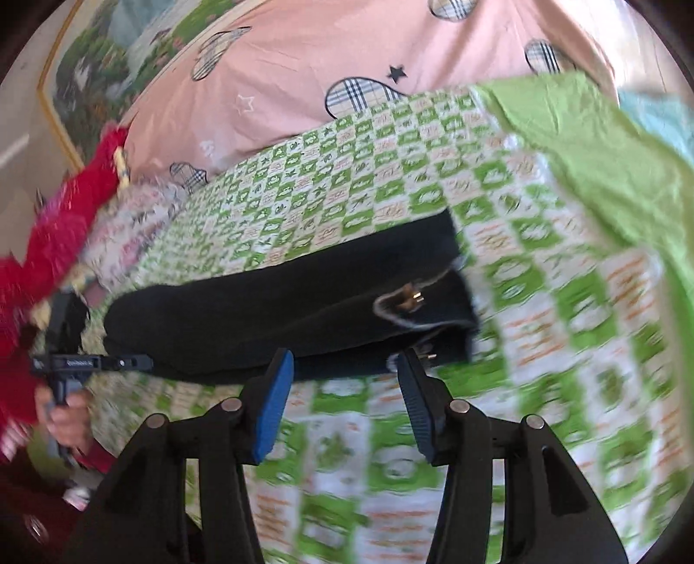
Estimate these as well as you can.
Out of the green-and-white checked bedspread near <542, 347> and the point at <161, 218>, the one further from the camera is the point at <161, 218>.
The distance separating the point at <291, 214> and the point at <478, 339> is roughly 35 cm.
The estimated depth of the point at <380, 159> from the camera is 36 cm.
